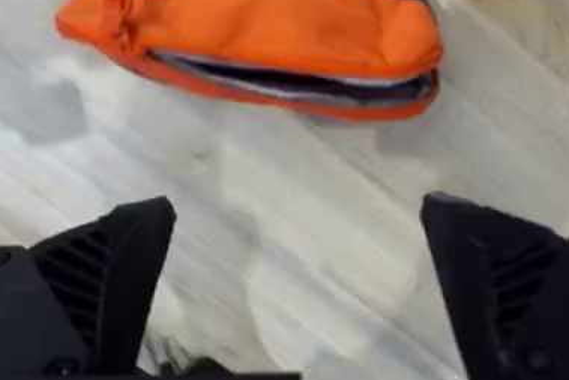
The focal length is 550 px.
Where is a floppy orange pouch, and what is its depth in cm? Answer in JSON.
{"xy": [308, 38], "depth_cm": 27.7}
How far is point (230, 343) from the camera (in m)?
0.51
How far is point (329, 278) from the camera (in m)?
0.45
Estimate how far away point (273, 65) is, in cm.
27.4
